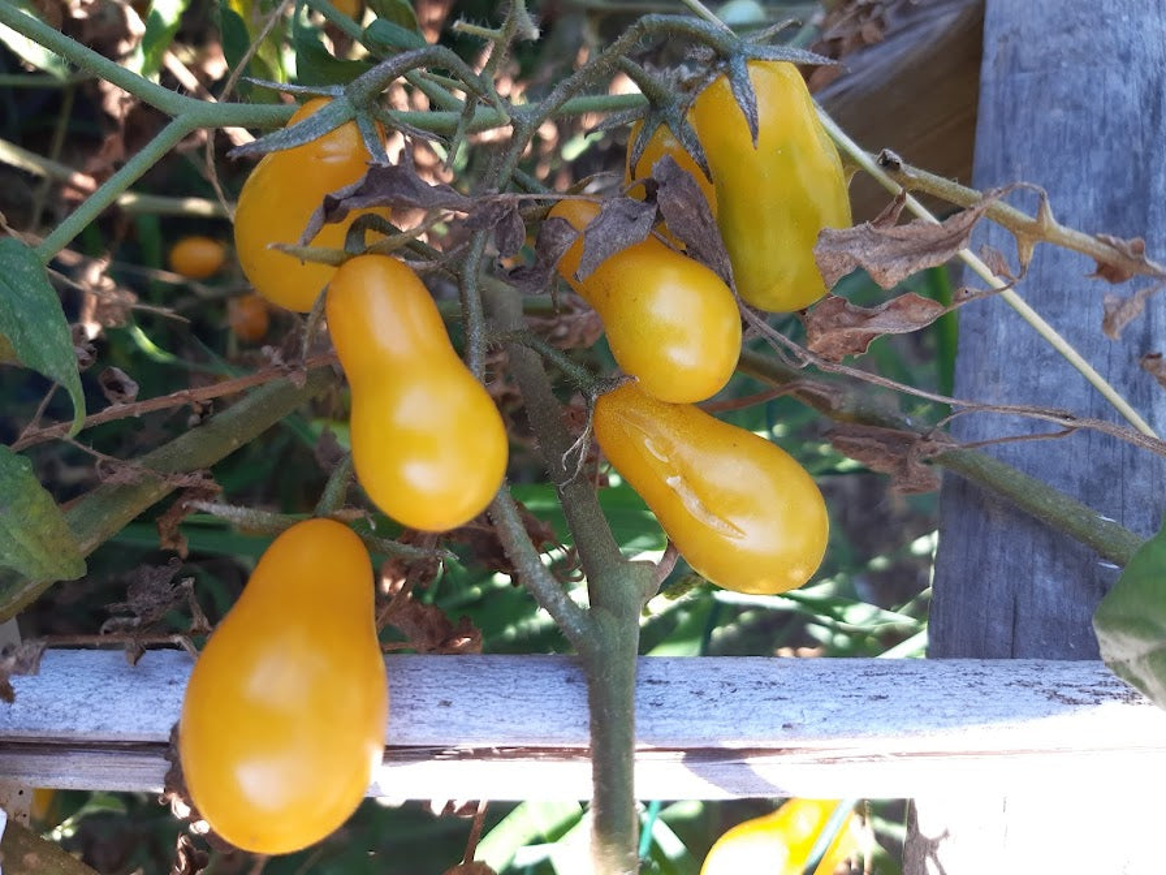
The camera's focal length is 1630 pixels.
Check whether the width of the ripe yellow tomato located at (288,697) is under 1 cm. No.
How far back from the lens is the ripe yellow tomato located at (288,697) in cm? 22.1 cm.
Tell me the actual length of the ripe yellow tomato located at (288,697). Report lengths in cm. 4.6 cm.
